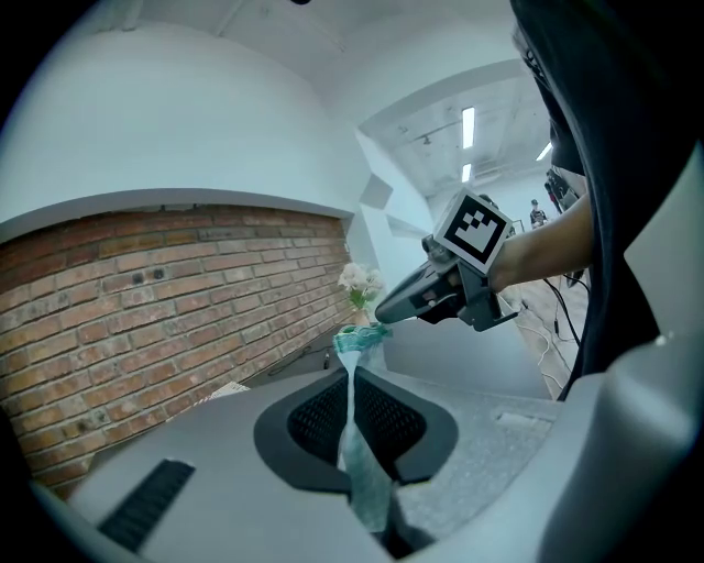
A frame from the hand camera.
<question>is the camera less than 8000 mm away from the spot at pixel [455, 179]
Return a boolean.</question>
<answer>True</answer>
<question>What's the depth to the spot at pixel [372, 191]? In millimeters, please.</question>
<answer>1089 mm.</answer>
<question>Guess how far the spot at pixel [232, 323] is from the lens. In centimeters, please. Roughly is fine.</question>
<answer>53 cm.</answer>
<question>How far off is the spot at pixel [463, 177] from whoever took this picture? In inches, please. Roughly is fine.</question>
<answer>133 in.</answer>
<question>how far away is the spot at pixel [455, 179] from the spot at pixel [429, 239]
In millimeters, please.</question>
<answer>5141 mm.</answer>
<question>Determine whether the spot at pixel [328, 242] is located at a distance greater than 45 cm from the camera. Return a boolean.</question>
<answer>True</answer>
